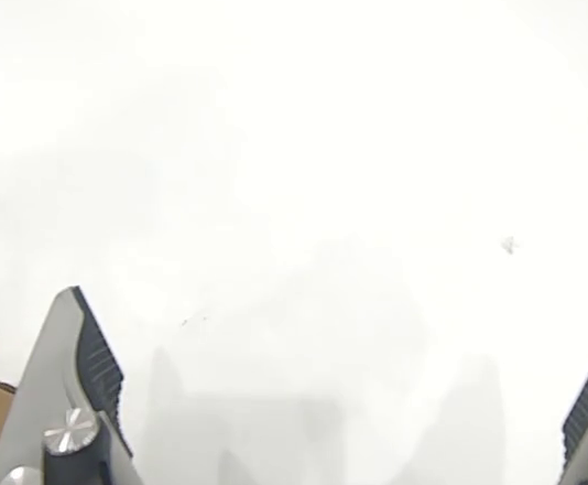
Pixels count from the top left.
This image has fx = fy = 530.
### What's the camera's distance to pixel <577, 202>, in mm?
Roughly 241mm

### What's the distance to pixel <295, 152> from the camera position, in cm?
Roughly 24.7cm

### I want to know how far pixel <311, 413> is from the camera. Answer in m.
Roughly 0.192m

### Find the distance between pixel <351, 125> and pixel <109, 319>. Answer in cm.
Roughly 14.2cm

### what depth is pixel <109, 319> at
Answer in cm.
Roughly 20.6cm

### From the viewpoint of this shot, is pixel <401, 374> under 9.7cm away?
No

